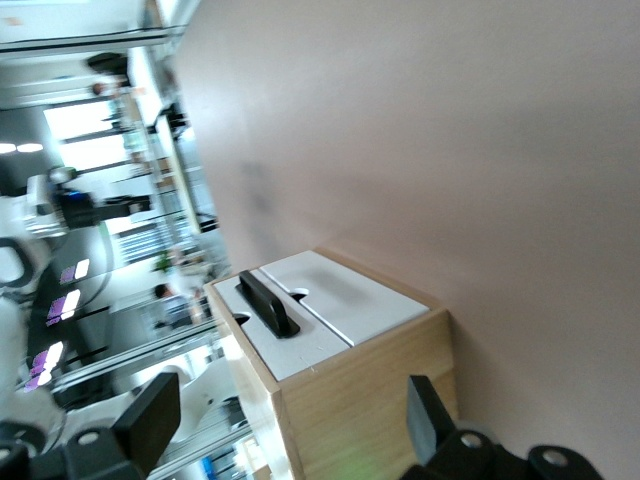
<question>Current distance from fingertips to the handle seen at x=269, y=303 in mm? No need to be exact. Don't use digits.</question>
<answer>two hundred seventy-five millimetres</answer>
